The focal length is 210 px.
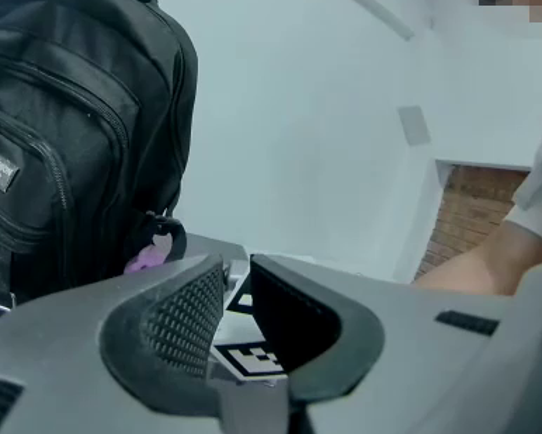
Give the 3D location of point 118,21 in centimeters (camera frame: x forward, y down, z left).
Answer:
(9.1, -14.7, 11.8)

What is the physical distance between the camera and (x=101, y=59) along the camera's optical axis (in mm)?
102

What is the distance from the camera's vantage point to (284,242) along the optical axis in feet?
3.232

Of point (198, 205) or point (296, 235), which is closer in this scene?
point (198, 205)

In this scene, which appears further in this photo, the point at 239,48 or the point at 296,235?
the point at 296,235

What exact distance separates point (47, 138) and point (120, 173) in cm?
6.7

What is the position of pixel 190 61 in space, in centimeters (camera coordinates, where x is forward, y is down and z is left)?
(18.2, -17.2, 8.9)

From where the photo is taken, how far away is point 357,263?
1185 mm

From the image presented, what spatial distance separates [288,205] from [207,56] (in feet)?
2.300

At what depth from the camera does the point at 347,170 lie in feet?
3.227

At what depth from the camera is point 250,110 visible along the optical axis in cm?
74.4

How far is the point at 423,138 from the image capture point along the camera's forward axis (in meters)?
1.008

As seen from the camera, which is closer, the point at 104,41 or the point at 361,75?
the point at 104,41

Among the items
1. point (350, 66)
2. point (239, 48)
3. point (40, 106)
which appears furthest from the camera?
point (350, 66)

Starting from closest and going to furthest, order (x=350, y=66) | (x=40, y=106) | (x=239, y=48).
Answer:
(x=40, y=106) → (x=239, y=48) → (x=350, y=66)

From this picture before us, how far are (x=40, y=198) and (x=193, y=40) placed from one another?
2.679 ft

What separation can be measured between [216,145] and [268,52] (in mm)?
448

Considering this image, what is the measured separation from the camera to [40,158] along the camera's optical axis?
0.094 m

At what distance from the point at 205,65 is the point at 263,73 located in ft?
0.775

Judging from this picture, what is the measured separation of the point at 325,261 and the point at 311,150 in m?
0.534

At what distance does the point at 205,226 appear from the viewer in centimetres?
84.2

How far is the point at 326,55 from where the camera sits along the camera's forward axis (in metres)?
0.775

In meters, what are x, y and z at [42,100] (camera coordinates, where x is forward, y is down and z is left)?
(0.094, -0.081, 0.185)
